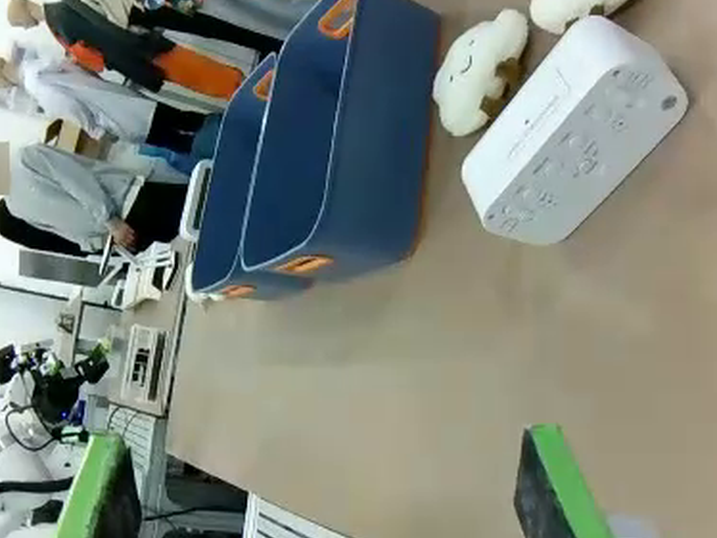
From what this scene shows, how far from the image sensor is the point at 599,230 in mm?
401

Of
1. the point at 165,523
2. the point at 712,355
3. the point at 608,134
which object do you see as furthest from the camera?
the point at 165,523

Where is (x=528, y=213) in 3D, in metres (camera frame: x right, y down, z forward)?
(0.099, -0.032, 0.396)

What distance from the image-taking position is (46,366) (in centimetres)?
116.6

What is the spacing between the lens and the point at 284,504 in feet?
2.331

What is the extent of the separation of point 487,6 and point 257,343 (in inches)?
20.30

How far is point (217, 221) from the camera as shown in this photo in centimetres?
90.5

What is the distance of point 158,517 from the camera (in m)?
2.007

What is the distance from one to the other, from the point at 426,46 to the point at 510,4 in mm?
105

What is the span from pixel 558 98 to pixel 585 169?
0.047 metres

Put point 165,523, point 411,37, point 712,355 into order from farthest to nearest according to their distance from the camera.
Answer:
point 165,523, point 411,37, point 712,355

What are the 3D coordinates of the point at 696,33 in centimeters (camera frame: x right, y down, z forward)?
(19.6, -13.7, 35.5)

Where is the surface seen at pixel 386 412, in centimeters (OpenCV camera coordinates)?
(2.3, 12.0, 57.2)

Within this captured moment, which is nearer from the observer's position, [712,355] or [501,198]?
[712,355]

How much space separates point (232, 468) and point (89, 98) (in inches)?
109.39

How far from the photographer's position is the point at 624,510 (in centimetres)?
33.6

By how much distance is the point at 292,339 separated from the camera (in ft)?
2.581

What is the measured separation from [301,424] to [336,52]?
16.00 inches

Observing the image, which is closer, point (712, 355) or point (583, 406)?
point (712, 355)

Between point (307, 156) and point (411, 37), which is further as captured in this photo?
point (307, 156)

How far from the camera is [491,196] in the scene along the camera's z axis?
387 mm

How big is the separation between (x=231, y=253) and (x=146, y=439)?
4.640 ft

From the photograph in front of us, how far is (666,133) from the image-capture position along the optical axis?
1.185ft
